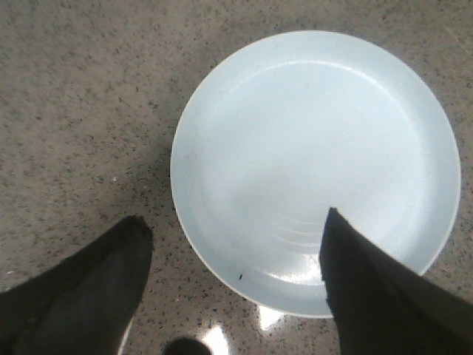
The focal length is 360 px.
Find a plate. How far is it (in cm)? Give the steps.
Position in the image: (311, 121)
Opposite edges: (184, 230), (442, 109)
Size in the image = √((442 - 184)² + (230 - 109)²) = 285 px
True size ≈ 18.3 cm
Depth = focal length · true size / size in the image = 360 · 18.3 / 285 = 23.1 cm
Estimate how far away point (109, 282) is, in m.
0.089
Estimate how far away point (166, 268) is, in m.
0.237
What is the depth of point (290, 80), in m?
0.254
